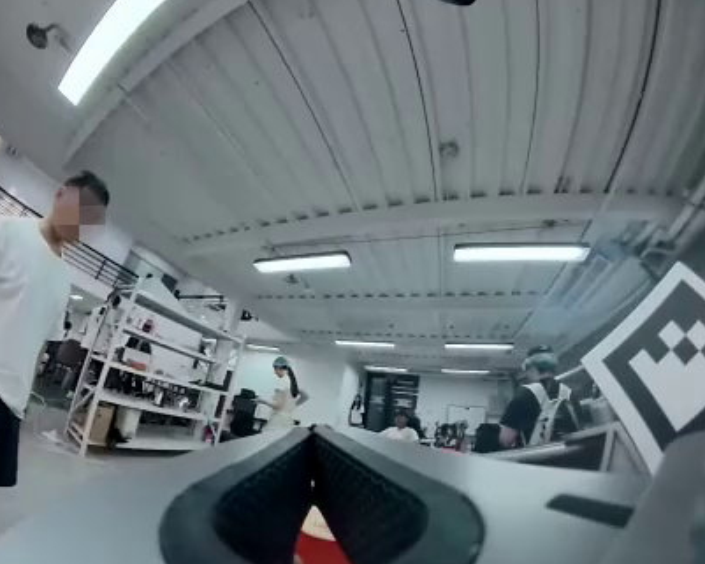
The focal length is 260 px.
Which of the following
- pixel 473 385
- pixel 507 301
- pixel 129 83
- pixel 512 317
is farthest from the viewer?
pixel 473 385

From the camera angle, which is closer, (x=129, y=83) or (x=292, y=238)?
(x=129, y=83)

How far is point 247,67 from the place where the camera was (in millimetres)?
1334

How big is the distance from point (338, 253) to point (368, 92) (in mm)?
1458

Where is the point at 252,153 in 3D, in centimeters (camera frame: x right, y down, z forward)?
(-79.8, -108.0, 197.1)

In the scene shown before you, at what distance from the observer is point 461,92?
1.44 meters

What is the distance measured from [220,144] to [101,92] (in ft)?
3.53

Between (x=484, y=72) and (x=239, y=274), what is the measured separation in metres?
4.03

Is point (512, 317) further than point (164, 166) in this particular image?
Yes

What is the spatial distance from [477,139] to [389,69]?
782 millimetres

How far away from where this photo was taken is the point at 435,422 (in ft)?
17.21

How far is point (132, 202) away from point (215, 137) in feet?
5.74

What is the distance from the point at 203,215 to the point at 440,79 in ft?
8.80

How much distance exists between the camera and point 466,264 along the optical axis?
3135mm

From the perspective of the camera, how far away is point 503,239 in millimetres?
2656

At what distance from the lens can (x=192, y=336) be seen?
4035 mm

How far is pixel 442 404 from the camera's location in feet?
17.36

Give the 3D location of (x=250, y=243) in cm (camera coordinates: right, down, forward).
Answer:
(-115.4, -45.4, 286.0)

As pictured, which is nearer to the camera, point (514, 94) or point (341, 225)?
point (514, 94)

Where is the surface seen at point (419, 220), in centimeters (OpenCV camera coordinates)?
(58.2, -53.0, 227.9)

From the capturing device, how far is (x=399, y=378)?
5588 millimetres

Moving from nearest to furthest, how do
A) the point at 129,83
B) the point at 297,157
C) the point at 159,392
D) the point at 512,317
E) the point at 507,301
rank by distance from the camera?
the point at 129,83
the point at 297,157
the point at 159,392
the point at 507,301
the point at 512,317

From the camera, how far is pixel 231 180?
2241 mm
